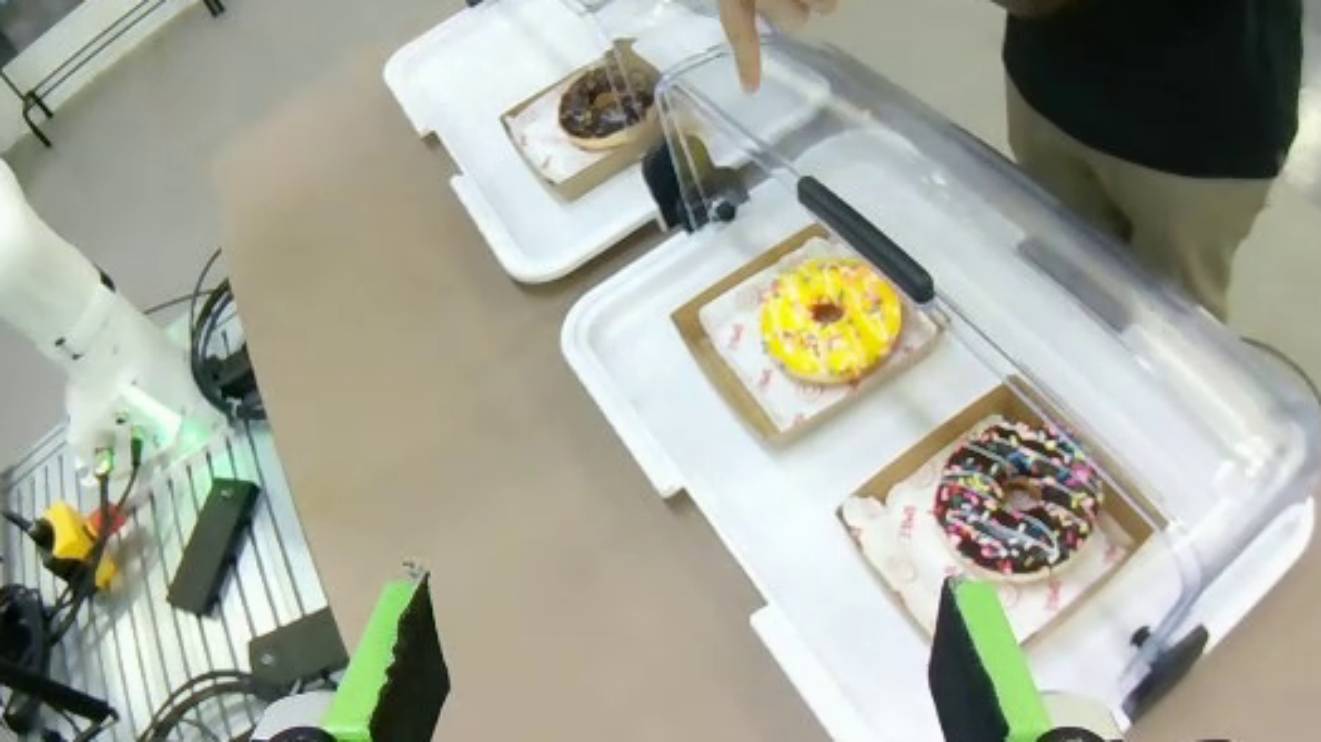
Which way should the camera turn, left or right, for the sprinkled donut near (1022, 489) to still be visible after whatever is at the centre of the current view has left the frame?
1: right
2: left
1
If the robot kept only the left half of the image, would the sprinkled donut near (1022, 489) still be visible?
1: no
2: yes
1
If y counts upward from the bottom of the image, does max(y of the sprinkled donut near (1022, 489), y of the yellow donut near (831, 318)) equal the y of the sprinkled donut near (1022, 489)?
1: yes
2: no
2
